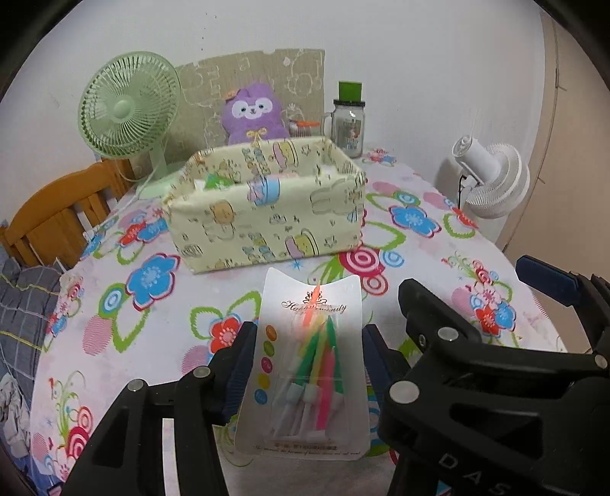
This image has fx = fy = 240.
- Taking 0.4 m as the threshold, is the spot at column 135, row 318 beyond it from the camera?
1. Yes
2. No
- 2. No
